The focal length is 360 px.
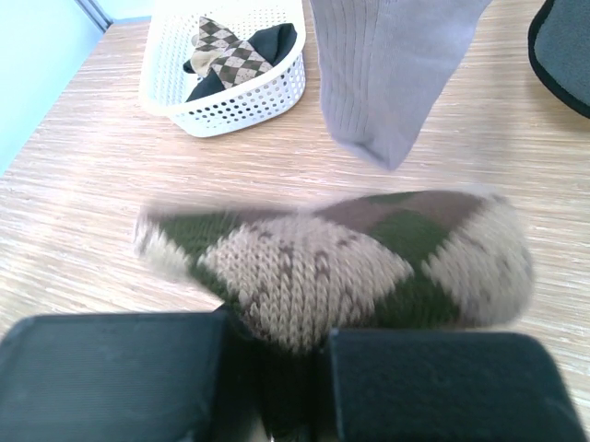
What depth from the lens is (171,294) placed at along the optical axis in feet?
1.406

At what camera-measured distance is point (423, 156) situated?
40.9 centimetres

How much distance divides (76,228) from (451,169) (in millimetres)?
523

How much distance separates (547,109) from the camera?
1.271ft

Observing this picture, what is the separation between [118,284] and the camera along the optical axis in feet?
1.513

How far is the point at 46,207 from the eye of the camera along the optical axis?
22.95 inches

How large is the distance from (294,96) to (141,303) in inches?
13.04

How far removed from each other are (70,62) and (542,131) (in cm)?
94.1

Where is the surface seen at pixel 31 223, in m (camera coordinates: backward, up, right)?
(-0.576, -0.004, -0.427)

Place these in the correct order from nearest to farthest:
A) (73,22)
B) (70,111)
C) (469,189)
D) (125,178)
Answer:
1. (469,189)
2. (125,178)
3. (70,111)
4. (73,22)

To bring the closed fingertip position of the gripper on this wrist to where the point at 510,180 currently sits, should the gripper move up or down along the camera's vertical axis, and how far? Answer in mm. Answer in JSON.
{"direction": "up", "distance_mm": 59}

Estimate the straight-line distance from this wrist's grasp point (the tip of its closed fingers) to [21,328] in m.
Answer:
0.119

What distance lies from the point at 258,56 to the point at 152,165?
226 millimetres

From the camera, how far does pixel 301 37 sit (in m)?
0.436

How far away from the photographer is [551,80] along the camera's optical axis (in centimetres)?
35.6

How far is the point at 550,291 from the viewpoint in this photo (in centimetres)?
30.9

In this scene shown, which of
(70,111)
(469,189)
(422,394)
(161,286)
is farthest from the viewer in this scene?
(70,111)

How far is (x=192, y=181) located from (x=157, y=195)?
5.7 cm

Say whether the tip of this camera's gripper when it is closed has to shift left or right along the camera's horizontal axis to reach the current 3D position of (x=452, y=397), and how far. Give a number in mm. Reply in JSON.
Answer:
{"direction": "right", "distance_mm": 16}

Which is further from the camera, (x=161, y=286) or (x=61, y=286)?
(x=61, y=286)

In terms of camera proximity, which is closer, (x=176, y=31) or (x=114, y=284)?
(x=114, y=284)

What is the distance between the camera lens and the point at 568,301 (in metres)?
0.302

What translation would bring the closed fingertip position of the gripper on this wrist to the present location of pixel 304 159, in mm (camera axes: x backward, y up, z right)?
(-311, 95, 13)

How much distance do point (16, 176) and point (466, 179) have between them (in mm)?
745

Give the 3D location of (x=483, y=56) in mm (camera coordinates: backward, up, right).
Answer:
(-447, 205, 234)

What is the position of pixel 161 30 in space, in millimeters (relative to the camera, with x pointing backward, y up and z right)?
(-581, 309, -219)

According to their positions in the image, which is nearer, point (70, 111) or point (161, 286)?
point (161, 286)
